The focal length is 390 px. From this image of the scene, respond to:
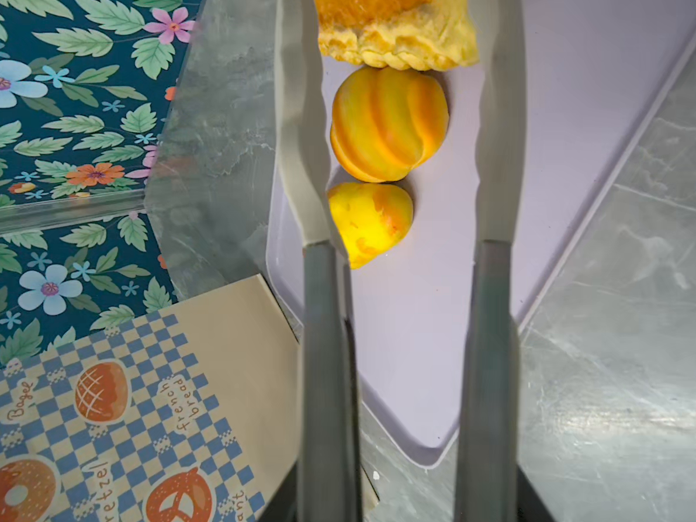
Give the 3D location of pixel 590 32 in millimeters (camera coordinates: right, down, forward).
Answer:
(112, -99, 163)

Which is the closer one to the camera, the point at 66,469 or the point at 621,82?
the point at 621,82

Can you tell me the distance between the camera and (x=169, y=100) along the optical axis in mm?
651

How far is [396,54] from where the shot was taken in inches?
8.14

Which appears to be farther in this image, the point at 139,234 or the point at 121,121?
the point at 139,234

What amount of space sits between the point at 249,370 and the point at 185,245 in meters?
0.358

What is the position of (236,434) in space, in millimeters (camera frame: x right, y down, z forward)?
(-101, 153, 399)

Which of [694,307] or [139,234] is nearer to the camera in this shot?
[694,307]

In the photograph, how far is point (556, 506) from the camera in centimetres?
24.9

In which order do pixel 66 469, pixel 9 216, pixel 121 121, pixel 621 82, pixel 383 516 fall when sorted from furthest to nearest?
pixel 9 216, pixel 121 121, pixel 383 516, pixel 66 469, pixel 621 82

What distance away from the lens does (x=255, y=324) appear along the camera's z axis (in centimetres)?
47.1

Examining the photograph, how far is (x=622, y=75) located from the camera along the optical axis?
6.22 inches

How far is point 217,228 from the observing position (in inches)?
23.29

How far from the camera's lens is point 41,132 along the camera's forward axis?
2.064 feet

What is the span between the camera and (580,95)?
0.174 metres

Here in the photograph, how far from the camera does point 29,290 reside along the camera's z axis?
80.4cm

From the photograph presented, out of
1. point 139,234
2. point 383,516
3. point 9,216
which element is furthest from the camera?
point 139,234

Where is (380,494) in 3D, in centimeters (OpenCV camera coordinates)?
(3.7, 22.8, 42.2)

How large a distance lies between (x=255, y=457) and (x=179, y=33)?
0.488 metres

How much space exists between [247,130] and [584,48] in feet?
1.181

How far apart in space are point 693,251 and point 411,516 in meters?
0.343

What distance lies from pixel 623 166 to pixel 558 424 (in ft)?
0.497

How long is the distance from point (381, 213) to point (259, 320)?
260 millimetres
